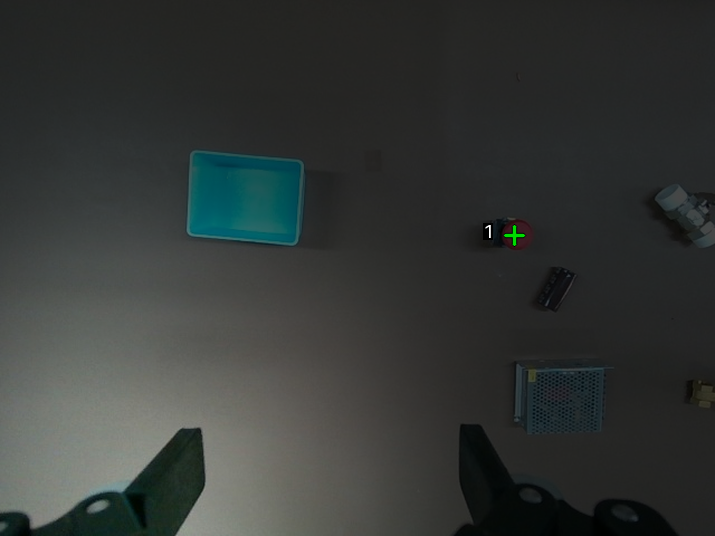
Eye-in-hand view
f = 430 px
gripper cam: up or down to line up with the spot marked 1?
Up
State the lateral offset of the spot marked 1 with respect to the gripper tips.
Right 202 mm
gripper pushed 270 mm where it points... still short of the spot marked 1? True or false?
True
